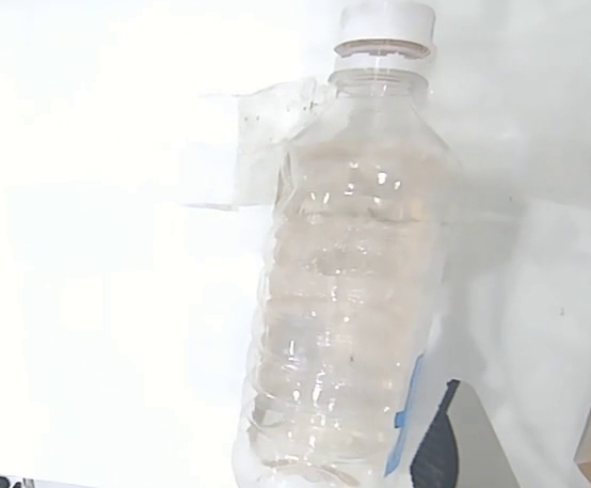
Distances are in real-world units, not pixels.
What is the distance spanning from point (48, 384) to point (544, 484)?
0.807 feet

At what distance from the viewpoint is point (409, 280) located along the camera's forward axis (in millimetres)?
172

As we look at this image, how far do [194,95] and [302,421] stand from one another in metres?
0.139

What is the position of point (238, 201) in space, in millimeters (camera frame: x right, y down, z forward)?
(-25, -18, 228)

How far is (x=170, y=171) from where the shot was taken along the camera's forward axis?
0.228 meters

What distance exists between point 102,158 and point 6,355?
11.6 cm

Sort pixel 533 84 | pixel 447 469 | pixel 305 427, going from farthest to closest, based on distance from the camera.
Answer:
pixel 533 84
pixel 305 427
pixel 447 469

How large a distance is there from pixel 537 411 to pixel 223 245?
155mm

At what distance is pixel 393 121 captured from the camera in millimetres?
174

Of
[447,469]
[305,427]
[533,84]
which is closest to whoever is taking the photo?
[447,469]

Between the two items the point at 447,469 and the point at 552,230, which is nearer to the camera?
the point at 447,469

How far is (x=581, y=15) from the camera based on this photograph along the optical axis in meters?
0.214

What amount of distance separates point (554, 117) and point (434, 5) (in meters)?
0.060

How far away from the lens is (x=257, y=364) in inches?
7.62

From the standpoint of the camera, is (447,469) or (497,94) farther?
(497,94)

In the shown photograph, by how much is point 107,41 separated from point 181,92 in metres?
0.039

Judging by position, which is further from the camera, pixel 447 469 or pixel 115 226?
pixel 115 226

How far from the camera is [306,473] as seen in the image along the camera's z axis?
184 mm

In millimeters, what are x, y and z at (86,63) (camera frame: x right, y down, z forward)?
(-89, -78, 224)

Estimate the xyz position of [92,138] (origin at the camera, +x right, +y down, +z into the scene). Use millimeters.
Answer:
(-89, -48, 227)

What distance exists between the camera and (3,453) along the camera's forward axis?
0.252 metres

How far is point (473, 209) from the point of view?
224mm

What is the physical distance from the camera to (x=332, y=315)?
0.575 ft
